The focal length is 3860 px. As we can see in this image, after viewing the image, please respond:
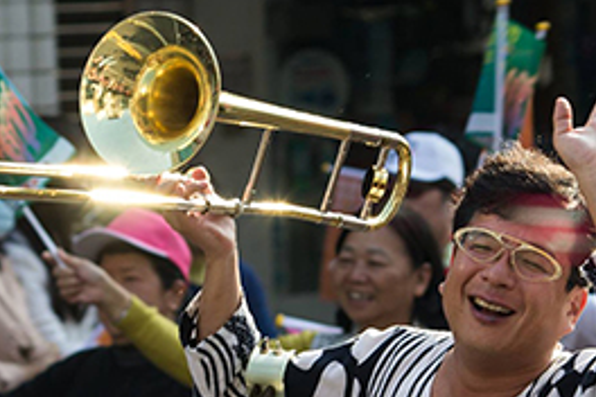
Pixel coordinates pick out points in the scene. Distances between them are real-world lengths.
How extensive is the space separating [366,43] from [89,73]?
15122 millimetres

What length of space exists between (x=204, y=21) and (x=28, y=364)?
5841 mm

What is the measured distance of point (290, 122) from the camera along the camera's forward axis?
6.78 m

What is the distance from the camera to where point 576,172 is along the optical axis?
612cm

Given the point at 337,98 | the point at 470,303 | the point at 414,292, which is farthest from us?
the point at 337,98

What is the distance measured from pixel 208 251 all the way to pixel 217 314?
0.38 ft

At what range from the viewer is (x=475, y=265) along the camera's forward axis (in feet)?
21.7

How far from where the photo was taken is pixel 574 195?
22.2 feet

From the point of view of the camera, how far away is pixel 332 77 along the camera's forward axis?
22.0m

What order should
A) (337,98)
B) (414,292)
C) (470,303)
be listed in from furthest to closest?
1. (337,98)
2. (414,292)
3. (470,303)

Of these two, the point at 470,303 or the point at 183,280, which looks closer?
the point at 470,303

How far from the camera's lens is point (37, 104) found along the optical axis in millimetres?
18255

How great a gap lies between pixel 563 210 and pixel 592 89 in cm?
1578

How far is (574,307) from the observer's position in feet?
22.1

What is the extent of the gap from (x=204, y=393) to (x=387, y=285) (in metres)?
3.68

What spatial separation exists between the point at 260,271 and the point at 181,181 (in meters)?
13.6

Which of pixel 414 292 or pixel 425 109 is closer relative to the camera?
pixel 414 292

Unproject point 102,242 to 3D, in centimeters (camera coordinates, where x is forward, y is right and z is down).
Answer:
(1102, -56, 13)

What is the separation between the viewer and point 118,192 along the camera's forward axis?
670cm

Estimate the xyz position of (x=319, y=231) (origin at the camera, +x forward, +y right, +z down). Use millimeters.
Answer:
(20896, 116, 177)

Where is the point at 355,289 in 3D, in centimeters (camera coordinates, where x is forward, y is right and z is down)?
(1081, 16, 26)

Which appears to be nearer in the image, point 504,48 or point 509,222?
point 509,222

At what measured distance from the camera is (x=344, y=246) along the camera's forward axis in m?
11.0
